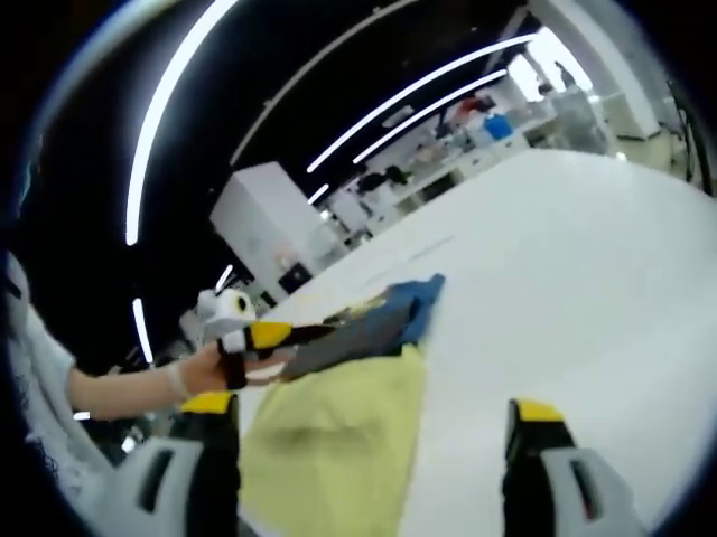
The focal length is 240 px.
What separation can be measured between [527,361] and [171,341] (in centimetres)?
672.8

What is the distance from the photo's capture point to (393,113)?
496.3cm

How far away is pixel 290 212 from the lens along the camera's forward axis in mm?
3095

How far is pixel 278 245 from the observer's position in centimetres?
291.2

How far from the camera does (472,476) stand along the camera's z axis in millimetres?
105

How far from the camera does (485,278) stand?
280 mm

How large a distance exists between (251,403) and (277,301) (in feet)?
10.469

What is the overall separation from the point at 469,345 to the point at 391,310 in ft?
0.582

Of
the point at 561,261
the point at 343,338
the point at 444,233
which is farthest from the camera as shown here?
the point at 444,233

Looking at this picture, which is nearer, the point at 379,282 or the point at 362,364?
the point at 362,364

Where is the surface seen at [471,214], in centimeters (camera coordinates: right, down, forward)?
(25.1, -18.6, 52.0)

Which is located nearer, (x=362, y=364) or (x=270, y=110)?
(x=362, y=364)

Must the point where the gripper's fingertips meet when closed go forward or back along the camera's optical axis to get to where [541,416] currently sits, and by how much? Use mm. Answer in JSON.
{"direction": "back", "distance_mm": 60}

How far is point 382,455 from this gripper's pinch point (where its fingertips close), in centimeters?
8.9

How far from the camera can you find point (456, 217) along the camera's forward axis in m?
0.575

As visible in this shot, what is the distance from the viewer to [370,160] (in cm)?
598.7

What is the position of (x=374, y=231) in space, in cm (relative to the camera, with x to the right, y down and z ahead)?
(6.1, -65.2, 255.9)

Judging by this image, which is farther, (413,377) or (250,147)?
(250,147)

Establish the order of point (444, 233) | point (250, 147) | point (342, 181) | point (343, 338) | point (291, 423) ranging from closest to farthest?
point (291, 423) < point (343, 338) < point (444, 233) < point (250, 147) < point (342, 181)

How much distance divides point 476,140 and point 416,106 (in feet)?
13.286

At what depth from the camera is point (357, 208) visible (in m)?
2.539

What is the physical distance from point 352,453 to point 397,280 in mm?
362

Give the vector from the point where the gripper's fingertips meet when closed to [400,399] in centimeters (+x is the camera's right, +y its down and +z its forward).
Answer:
(1.9, 5.0, 7.8)

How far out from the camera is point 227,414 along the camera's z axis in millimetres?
79

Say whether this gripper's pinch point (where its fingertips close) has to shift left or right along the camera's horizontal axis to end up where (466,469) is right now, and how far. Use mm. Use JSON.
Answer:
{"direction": "right", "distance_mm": 53}

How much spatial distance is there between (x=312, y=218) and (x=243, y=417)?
332.2 centimetres

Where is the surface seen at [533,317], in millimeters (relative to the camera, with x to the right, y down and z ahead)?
(151, 25, 177)
